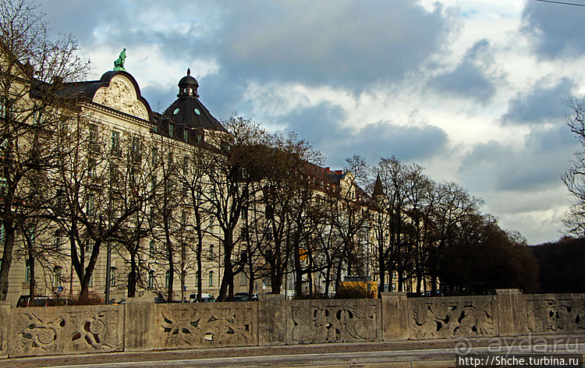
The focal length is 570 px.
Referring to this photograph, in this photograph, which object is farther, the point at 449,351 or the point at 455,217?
the point at 455,217

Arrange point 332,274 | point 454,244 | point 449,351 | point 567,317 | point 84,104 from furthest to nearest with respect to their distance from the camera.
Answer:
point 454,244
point 332,274
point 84,104
point 567,317
point 449,351

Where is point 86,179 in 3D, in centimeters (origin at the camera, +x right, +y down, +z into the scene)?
(-962, -20, 2647)

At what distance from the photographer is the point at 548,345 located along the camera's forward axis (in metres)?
15.3

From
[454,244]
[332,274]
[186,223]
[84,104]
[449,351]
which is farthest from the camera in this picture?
[454,244]

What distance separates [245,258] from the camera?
3362 cm

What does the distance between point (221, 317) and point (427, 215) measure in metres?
39.4

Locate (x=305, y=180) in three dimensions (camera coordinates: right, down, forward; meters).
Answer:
(0.80, -0.22, 35.28)

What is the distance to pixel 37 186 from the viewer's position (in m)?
21.9

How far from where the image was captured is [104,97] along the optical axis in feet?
155

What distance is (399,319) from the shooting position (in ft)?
54.6

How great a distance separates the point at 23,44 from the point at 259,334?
13.9 metres

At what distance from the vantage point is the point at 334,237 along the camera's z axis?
40.6 m

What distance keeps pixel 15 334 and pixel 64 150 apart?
986 centimetres

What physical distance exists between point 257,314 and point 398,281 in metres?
37.0

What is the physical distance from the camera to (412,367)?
11898mm

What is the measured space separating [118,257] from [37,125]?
29.4m

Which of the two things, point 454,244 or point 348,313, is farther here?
point 454,244

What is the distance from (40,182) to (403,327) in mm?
14233

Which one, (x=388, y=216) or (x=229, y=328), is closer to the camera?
(x=229, y=328)

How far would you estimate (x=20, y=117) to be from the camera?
21.2 m

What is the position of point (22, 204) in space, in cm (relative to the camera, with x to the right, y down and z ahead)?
(-984, 75, 2067)

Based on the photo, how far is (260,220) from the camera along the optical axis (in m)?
41.1
